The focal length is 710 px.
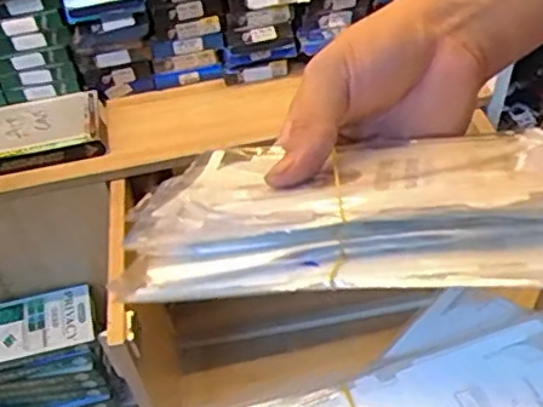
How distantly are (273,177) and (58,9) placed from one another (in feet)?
1.858

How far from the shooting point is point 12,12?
0.791 meters

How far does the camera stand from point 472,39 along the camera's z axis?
1.188ft

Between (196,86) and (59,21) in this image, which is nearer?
(59,21)

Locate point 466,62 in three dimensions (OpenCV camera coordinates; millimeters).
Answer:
(99, -72, 365)

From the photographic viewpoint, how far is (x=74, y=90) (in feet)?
2.917

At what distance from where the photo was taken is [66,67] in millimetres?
859

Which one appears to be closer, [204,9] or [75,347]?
[204,9]

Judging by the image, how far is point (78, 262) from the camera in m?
0.991

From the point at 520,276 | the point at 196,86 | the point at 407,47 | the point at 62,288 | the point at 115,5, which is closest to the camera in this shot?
the point at 520,276

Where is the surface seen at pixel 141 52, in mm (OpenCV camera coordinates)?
(-160, -185, 862)

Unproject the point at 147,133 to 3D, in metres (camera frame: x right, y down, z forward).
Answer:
(-0.153, -0.086, 0.866)

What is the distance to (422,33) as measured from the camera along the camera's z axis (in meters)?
0.359

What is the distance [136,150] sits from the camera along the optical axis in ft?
2.807

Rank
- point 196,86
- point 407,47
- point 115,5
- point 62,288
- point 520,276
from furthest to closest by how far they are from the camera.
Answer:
point 62,288
point 196,86
point 115,5
point 407,47
point 520,276

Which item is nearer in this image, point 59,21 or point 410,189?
point 410,189

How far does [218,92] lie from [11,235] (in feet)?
1.076

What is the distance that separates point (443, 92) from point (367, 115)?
42mm

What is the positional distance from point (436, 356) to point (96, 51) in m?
0.668

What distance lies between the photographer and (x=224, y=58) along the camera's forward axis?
35.23 inches

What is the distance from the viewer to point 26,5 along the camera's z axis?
0.784 metres

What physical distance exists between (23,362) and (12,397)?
9.6 cm

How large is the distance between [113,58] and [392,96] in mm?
579
